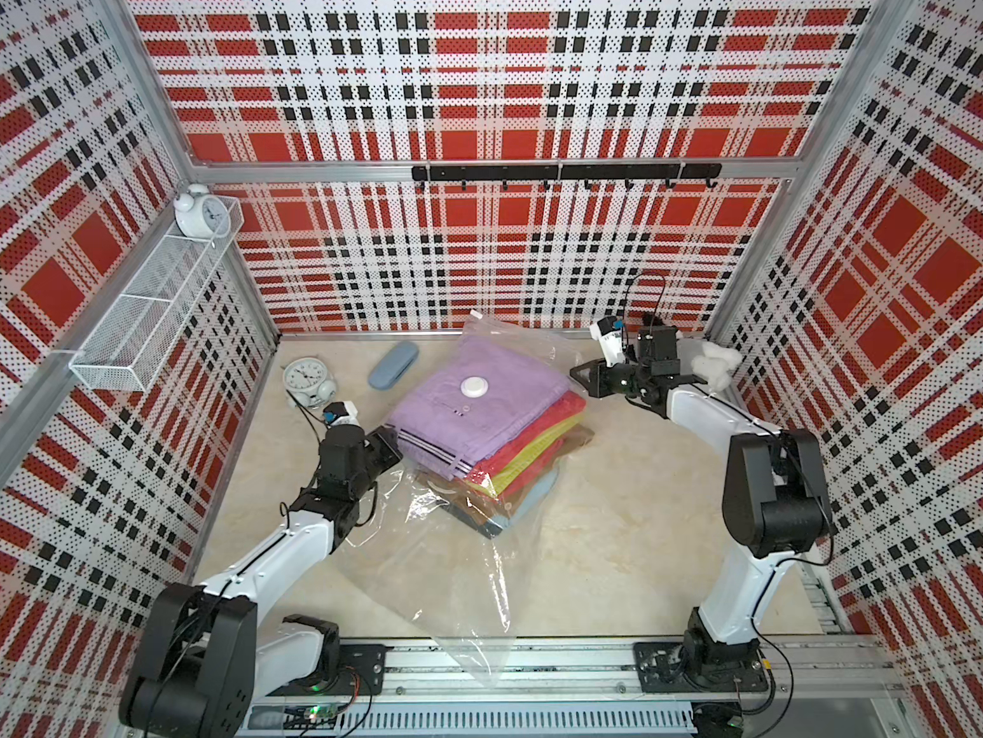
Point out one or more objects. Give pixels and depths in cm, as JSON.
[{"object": "white alarm clock", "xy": [203, 215], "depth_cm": 81.7}]
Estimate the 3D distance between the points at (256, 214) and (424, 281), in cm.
39.8
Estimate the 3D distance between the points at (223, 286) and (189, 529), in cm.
52.8
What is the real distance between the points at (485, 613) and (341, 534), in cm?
27.8
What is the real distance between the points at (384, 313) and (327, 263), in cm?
20.3
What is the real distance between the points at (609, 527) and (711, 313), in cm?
66.5
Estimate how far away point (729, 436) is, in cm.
56.7
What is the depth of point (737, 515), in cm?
54.1
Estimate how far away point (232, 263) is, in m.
1.053
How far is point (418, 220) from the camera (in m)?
1.030
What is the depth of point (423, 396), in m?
0.917
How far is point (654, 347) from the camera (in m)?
0.769
